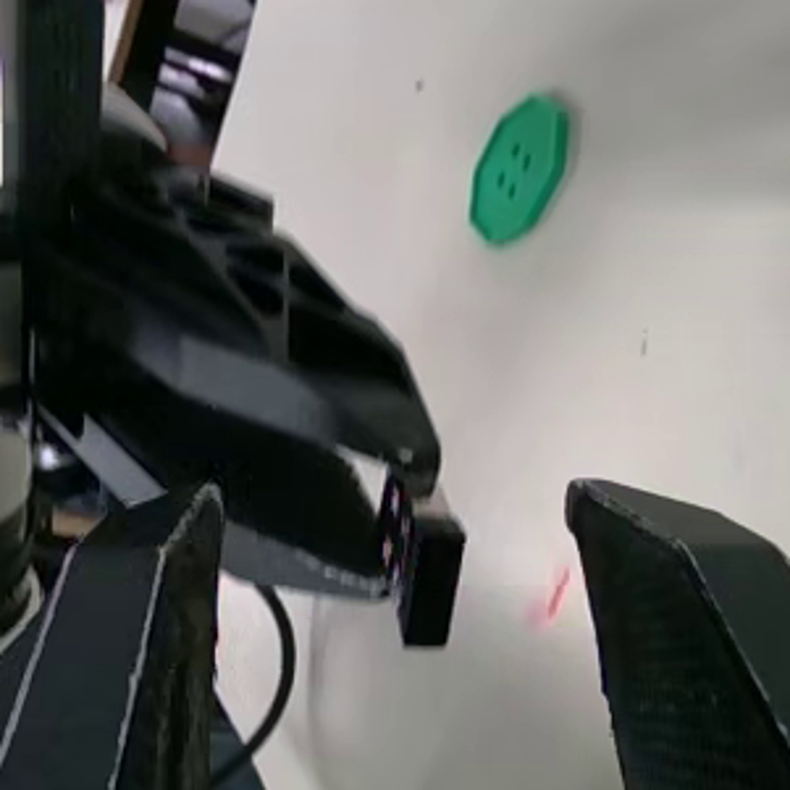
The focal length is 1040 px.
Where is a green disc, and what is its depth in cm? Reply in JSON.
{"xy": [518, 169], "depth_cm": 33.1}
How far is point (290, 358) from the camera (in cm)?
11.2
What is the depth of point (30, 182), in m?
0.148
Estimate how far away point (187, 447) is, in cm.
14.6
